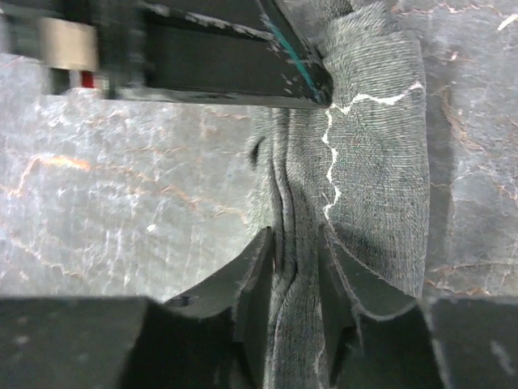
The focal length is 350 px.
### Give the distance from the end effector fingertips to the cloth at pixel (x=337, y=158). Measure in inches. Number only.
1.5

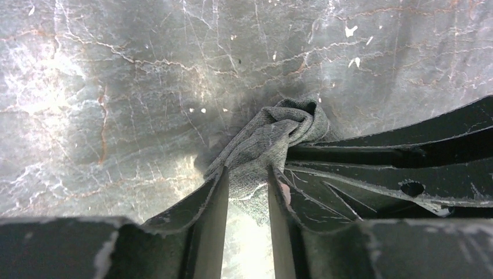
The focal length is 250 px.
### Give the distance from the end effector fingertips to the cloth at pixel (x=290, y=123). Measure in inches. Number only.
1.5

